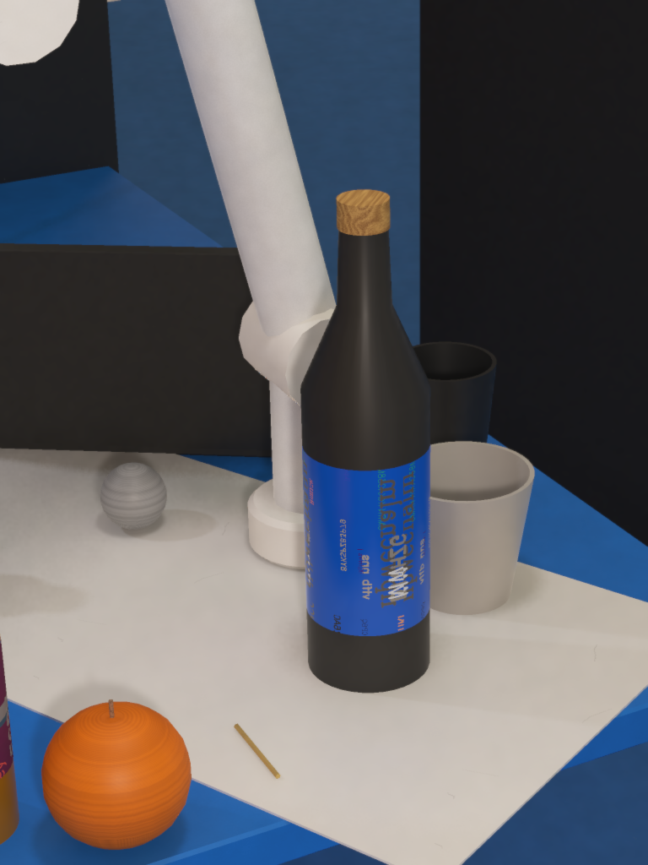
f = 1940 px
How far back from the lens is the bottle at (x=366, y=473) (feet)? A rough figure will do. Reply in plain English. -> 4ft or so.
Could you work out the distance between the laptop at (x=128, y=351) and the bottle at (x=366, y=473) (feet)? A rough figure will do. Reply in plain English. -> About 1ft.
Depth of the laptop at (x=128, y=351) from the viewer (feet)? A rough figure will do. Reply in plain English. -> Approximately 5ft.
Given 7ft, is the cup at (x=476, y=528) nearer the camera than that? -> Yes
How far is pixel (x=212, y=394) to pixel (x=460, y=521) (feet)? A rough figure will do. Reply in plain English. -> Somewhere around 1ft.
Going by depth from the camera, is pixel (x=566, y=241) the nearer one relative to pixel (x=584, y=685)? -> No
